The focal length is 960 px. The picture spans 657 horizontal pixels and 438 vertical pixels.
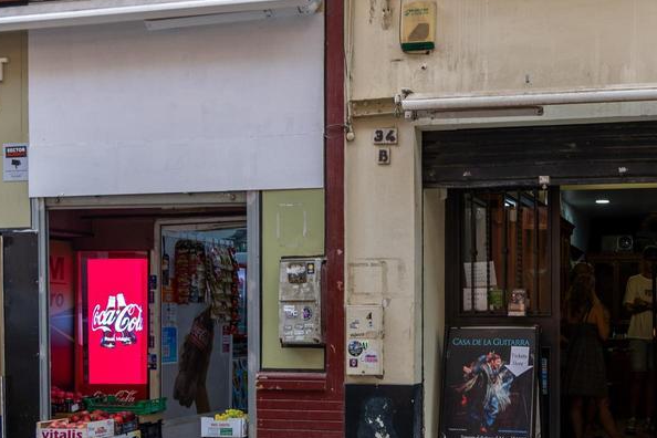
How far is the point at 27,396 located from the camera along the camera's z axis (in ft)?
25.9

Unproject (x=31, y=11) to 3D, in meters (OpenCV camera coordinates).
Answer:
(-2.32, -1.62, 7.70)

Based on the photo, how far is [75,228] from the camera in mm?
8746

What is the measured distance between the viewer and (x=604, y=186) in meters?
6.92

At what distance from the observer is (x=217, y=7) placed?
715 centimetres

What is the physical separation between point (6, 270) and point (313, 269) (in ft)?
8.71

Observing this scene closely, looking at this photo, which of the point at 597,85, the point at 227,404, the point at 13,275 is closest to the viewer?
the point at 597,85

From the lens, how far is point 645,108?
655cm

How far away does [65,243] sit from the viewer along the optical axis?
8755 millimetres

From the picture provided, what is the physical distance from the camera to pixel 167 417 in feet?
29.6

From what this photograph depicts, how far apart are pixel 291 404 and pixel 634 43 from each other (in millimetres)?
3595

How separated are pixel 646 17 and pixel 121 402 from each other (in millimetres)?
5431

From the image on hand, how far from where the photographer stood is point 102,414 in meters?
8.04

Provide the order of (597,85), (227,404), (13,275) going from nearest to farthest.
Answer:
(597,85) < (13,275) < (227,404)

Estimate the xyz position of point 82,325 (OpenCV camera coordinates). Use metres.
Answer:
(-2.30, 1.00, 9.07)

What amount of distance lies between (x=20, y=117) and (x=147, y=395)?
2824 millimetres

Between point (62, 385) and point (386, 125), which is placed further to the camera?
point (62, 385)

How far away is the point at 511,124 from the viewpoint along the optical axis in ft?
22.6

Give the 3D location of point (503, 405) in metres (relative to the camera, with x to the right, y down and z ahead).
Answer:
(1.33, 1.41, 7.12)

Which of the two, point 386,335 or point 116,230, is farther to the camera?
point 116,230

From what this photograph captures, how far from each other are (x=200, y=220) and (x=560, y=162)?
148 inches

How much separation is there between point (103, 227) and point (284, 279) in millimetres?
2672

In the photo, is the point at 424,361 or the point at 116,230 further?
the point at 116,230
